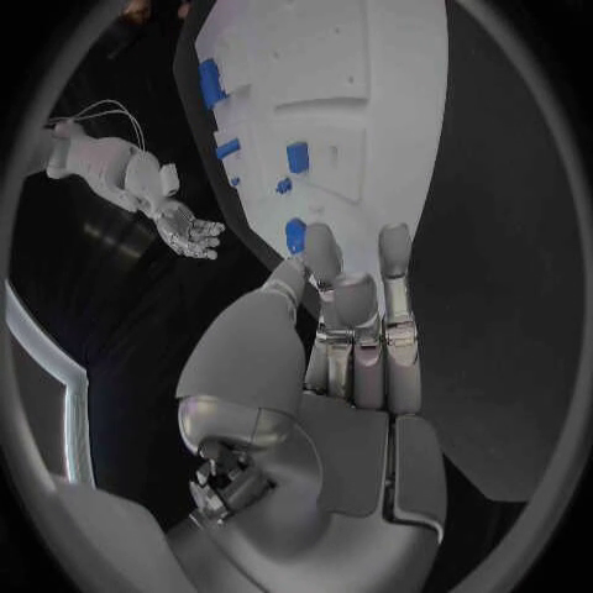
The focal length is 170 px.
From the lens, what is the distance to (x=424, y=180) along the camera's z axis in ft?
0.27

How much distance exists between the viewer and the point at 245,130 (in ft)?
0.61

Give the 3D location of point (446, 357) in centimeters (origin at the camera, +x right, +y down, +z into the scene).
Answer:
(16.7, 5.6, 14.2)

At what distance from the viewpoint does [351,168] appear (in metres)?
0.12

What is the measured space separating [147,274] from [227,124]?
122.2 centimetres

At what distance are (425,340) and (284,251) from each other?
26.8 cm

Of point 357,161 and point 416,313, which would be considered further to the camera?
point 416,313

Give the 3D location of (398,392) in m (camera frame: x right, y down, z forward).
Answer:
(0.054, 0.042, 0.076)

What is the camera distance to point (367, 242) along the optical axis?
6.19 inches

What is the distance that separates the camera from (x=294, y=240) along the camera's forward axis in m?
0.23

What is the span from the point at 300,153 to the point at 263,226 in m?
0.23

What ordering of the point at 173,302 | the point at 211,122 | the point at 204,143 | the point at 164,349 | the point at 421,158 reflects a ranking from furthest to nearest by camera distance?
the point at 173,302
the point at 164,349
the point at 204,143
the point at 211,122
the point at 421,158

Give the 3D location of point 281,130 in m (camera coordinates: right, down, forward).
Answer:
(-0.019, -0.141, 0.146)

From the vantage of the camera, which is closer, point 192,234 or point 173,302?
point 192,234

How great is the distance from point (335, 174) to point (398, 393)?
5.52 inches

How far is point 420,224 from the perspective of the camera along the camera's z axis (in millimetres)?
107

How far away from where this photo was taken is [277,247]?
352mm

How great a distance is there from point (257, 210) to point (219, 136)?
14.7cm

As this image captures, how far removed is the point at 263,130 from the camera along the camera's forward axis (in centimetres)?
17.0

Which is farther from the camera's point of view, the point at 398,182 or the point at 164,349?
the point at 164,349

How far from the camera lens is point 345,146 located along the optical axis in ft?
0.35

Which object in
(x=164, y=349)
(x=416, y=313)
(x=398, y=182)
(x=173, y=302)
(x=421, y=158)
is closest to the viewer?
(x=421, y=158)

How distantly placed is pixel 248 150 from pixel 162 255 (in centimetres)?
124.3
